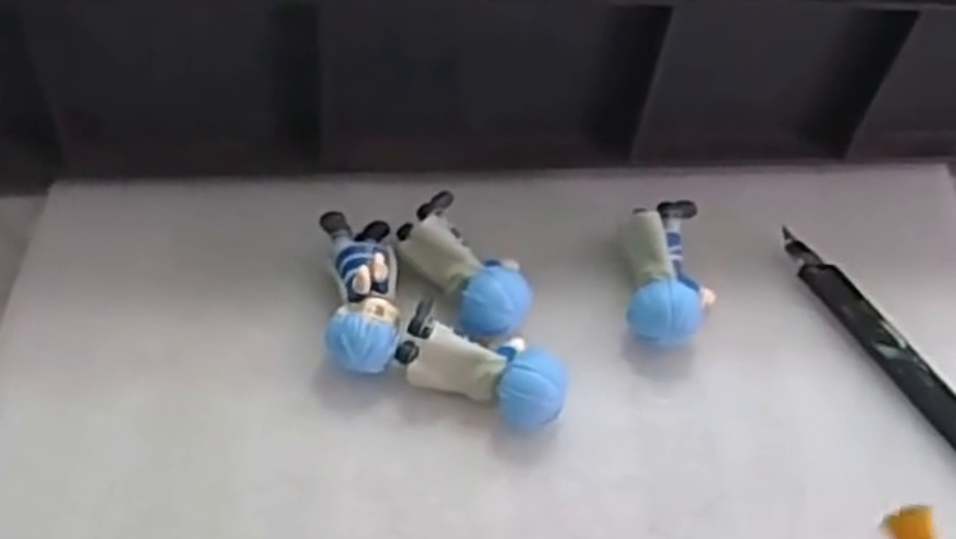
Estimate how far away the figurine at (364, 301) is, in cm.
38.7
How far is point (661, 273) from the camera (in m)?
0.401
